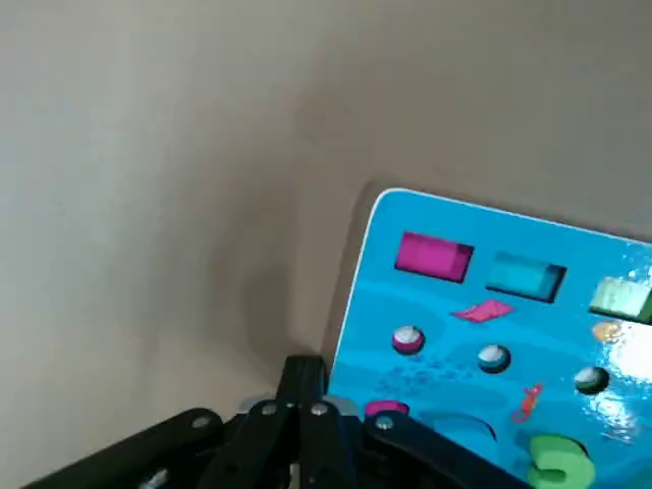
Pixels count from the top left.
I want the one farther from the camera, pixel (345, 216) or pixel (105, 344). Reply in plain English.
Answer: Of pixel (345, 216) and pixel (105, 344), the camera is farther from pixel (105, 344).
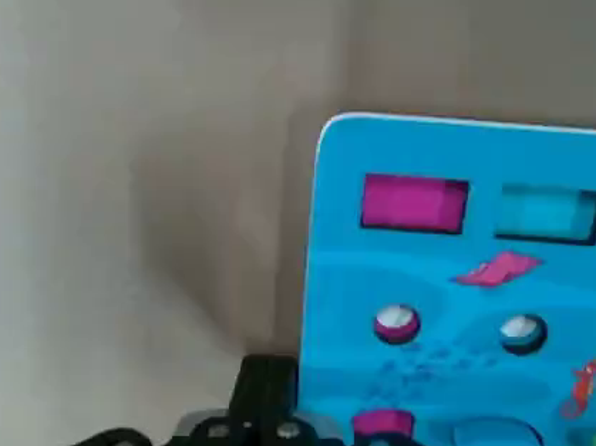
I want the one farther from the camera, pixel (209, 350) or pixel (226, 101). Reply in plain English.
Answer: Of pixel (209, 350) and pixel (226, 101), the camera is farther from pixel (209, 350).
